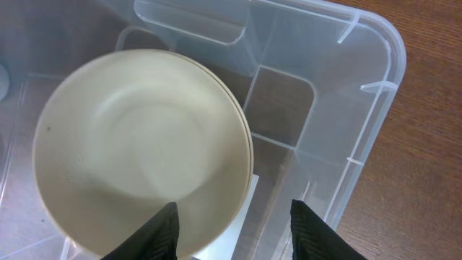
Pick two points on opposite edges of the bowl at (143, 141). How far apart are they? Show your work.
Actual size ~ 21.4 cm
Edge pixels: (33, 152), (252, 154)
Size in the image = sqrt((252 - 33)**2 + (154 - 152)**2) = 219 px
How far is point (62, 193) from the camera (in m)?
0.237
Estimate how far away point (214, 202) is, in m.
0.237
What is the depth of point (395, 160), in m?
0.244
